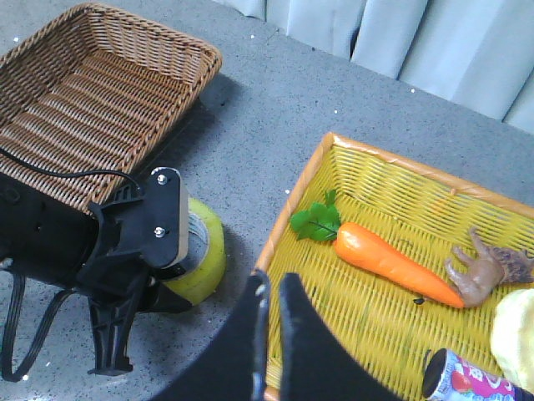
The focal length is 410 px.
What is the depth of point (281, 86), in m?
0.612
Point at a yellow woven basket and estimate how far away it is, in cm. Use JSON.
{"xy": [418, 206], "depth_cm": 46.6}
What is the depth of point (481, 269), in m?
0.420
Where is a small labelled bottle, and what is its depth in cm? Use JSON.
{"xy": [451, 379], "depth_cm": 34.4}
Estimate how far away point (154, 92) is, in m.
0.565
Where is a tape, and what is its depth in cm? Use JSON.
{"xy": [195, 286], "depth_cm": 38.5}
